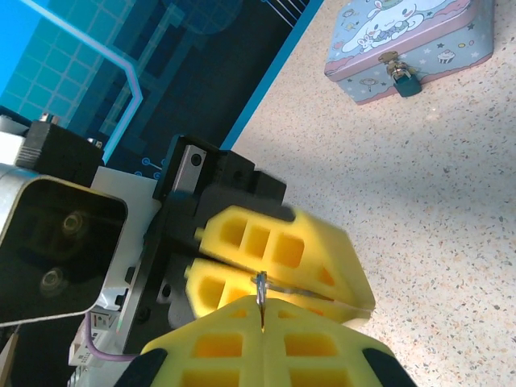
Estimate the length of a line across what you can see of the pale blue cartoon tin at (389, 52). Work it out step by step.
Physical size ≈ 18.4 cm
Endpoints: (330, 52), (493, 52)
Size in the image = 493 - 330 = 163 px
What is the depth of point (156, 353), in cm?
6.2
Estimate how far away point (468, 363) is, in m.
0.25
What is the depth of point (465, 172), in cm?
30.7
